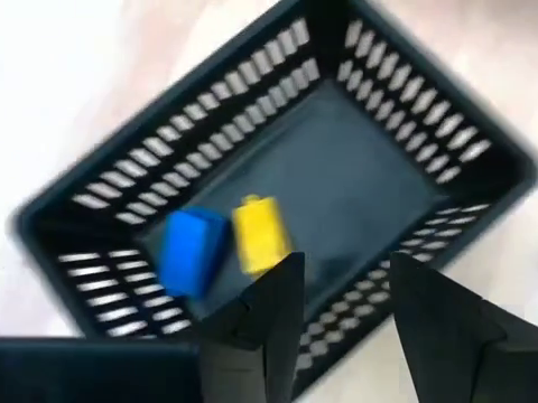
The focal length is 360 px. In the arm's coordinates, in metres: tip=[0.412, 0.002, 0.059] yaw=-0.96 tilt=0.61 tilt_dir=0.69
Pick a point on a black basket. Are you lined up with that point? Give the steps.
Black basket: at (390, 167)
Going straight down, the gripper lands at: (342, 279)
Gap right in the picture: about 0.025 m
Gap up in the picture: about 0.053 m
Picture right, in the arm's axes = (cos(yaw), sin(yaw)) = (cos(-0.96), sin(-0.96)) = (0.574, -0.819)
Picture up, in the arm's axes = (-sin(yaw), cos(yaw)) = (0.819, 0.574)
Move = gap right * picture right + gap up * picture up = 0.025 * (0.574, -0.819) + 0.053 * (0.819, 0.574) = (0.058, 0.010) m
Target = tip + move = (0.412, 0.002) + (0.058, 0.010) = (0.470, 0.012) m
Length of the move = sqrt(0.058^2 + 0.010^2) = 0.059 m
Lined up (within 0.02 m)? 0.059 >= 0.02, so no
